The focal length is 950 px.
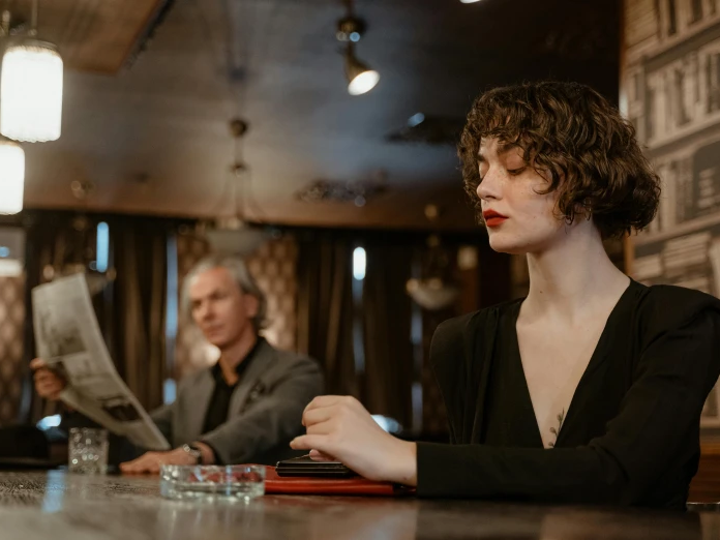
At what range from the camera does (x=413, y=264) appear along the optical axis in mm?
9872

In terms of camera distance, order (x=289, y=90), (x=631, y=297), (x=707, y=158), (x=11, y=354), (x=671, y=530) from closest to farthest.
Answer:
(x=671, y=530), (x=631, y=297), (x=707, y=158), (x=289, y=90), (x=11, y=354)

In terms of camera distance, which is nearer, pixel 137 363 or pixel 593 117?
pixel 593 117

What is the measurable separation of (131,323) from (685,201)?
696 centimetres

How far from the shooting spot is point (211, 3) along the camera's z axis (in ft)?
14.1

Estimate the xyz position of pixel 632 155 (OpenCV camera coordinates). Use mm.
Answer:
(417, -175, 1457)

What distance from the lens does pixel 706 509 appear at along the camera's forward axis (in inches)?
52.4

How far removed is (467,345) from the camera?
4.93 feet

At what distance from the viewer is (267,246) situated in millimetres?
9685

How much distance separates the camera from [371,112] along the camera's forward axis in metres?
5.91

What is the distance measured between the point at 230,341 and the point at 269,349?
0.14m

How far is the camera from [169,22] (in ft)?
14.7

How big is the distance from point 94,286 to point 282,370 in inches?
192

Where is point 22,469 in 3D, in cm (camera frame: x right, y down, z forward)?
(-89, 52, 251)

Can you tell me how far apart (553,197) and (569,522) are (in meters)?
0.65

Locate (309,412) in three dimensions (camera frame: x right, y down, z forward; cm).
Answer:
(-6, 17, 116)

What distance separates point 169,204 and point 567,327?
7.35 m

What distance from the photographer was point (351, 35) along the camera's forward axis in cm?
425

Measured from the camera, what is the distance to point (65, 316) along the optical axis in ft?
7.79

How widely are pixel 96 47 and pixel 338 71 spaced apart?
203 cm

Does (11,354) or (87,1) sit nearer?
(87,1)

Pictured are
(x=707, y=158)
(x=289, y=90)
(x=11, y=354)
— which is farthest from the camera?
(x=11, y=354)

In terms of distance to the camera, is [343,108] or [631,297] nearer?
[631,297]
